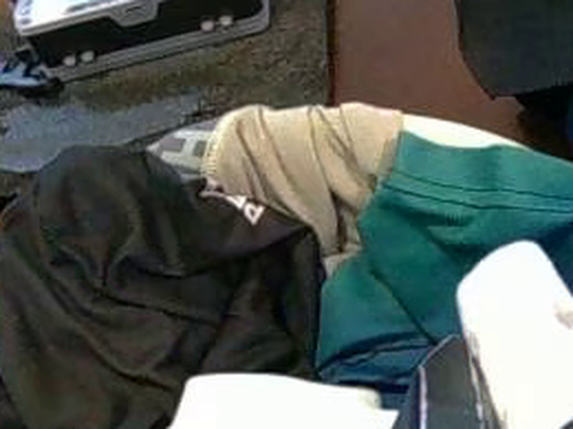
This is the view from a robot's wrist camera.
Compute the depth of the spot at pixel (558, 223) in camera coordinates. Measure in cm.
I'd say 29.5 cm.
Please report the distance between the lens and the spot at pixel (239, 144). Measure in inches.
About 14.8 in.
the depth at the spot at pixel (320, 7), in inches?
I'd say 23.4 in.
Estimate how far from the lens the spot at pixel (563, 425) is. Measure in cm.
Approximately 7.9 cm.
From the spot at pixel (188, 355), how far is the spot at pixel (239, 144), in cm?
My estimate is 8.8 cm.
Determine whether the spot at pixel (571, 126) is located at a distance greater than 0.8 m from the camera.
no
